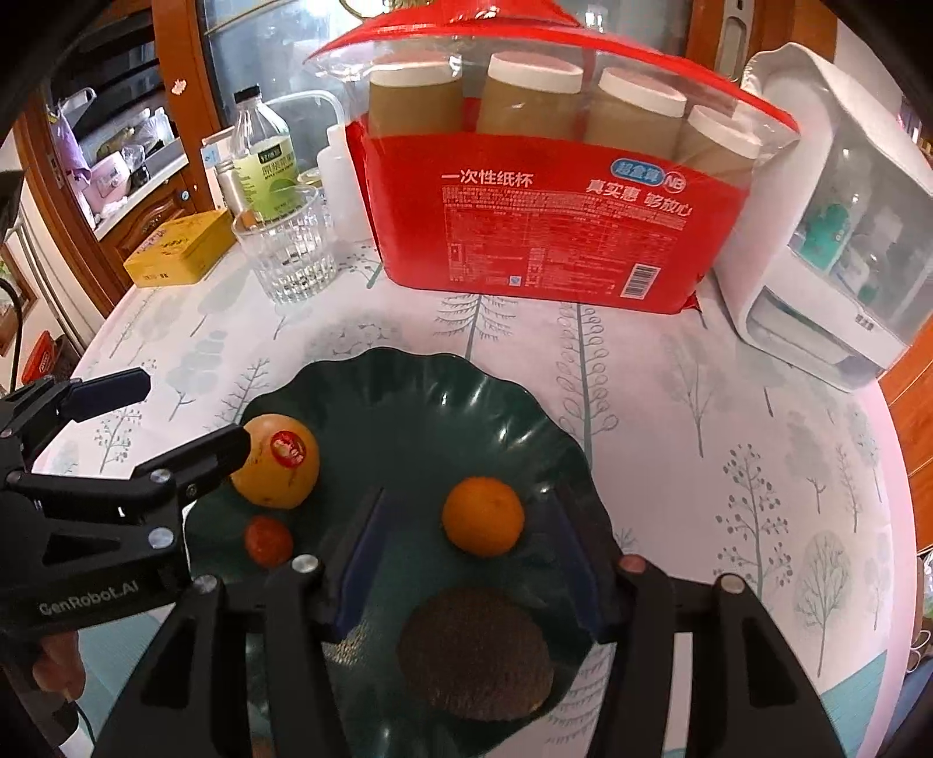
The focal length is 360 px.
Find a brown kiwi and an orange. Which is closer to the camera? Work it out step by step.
Brown kiwi: at (471, 653), depth ≈ 10.7 cm
Orange: at (484, 514), depth ≈ 15.9 cm
Compare the depths: 10.7 < 15.9
Answer: brown kiwi
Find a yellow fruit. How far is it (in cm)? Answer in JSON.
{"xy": [280, 469], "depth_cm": 15.6}
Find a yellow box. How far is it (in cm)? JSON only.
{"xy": [182, 248], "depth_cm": 29.1}
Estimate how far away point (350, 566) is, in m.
0.074
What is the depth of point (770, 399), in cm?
23.4
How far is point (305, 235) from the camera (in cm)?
26.5
